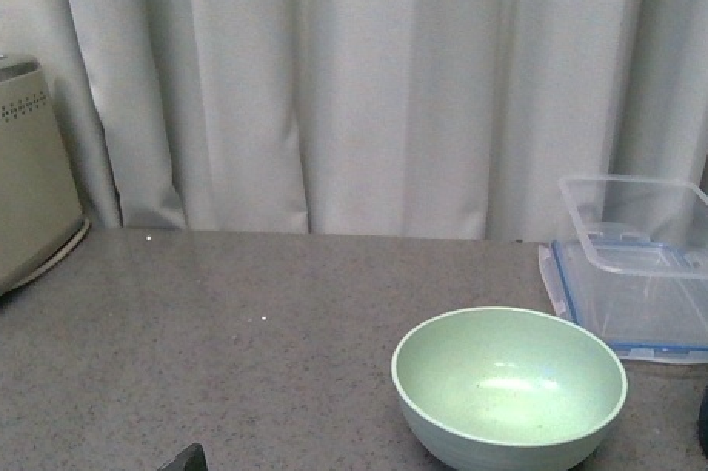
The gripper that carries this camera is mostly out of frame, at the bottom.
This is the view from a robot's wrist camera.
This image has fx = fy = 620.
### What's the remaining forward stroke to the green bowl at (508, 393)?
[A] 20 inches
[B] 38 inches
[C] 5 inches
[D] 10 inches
[D]

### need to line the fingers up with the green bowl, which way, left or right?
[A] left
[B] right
[B]

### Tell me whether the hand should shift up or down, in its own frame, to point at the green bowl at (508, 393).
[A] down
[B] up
[A]

